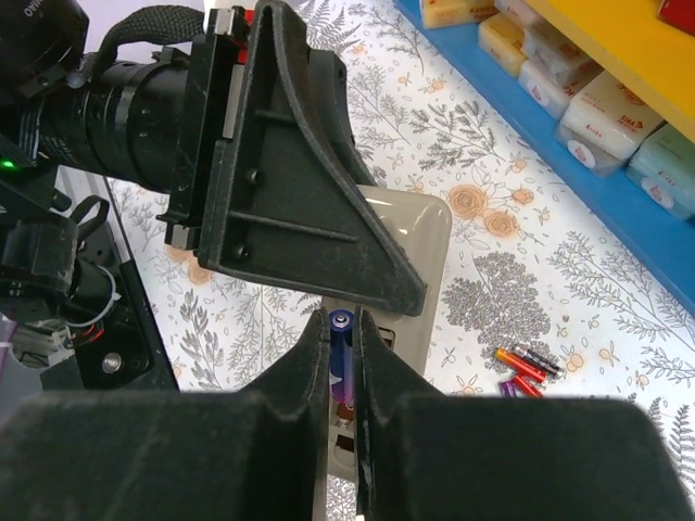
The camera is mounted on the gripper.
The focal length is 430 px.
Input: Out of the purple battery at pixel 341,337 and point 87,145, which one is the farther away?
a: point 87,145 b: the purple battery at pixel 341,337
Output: a: point 87,145
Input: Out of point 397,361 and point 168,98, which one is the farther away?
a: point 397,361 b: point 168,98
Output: b: point 168,98
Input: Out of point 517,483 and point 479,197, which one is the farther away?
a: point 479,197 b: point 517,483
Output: a: point 479,197
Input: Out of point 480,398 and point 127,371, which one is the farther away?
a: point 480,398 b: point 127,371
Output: b: point 127,371
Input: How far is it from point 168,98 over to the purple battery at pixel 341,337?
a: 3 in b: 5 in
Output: b: 5 in
